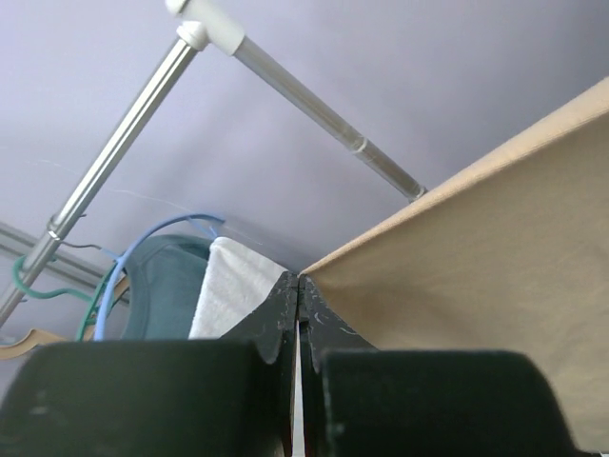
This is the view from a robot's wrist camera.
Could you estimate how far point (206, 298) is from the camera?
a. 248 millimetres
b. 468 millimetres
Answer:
b
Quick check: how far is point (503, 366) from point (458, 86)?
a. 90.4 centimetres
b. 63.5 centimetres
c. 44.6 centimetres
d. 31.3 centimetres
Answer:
b
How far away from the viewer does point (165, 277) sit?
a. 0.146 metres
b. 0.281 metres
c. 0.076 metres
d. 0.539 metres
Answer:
d
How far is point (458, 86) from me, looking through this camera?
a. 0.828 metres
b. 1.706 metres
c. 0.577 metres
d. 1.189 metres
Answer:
c
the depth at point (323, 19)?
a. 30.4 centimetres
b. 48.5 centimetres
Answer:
b
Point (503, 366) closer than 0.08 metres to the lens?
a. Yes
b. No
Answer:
a
